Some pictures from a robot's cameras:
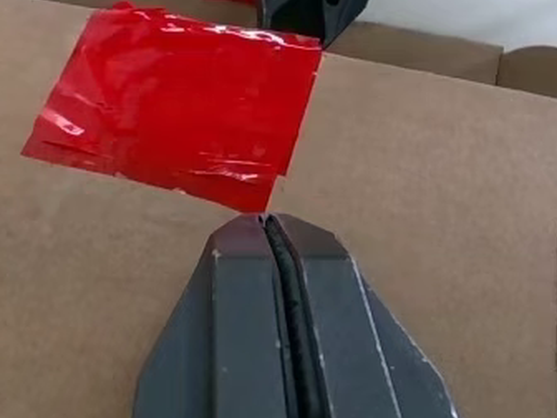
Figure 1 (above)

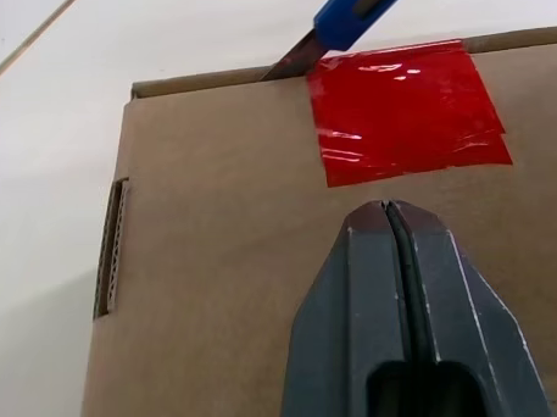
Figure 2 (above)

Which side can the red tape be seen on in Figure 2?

right

